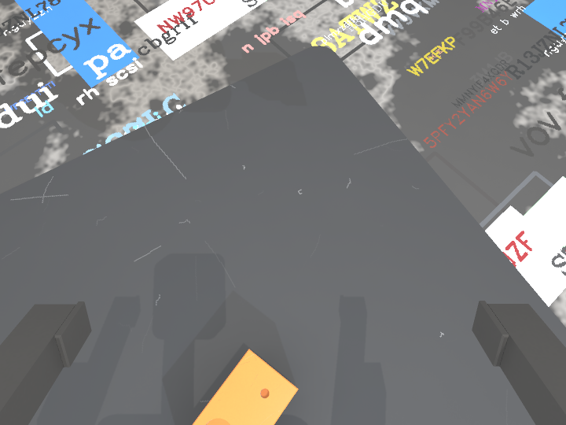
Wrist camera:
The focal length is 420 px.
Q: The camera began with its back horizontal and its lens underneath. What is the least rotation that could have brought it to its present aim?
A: 23°
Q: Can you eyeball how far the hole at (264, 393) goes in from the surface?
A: 0.5 cm
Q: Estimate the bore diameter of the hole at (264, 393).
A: 0.5 cm
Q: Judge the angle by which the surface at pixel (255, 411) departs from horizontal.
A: 0°
